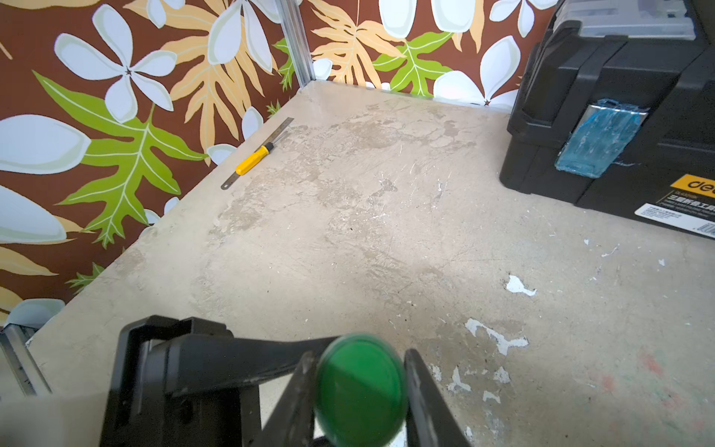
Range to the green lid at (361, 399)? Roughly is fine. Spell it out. eight centimetres
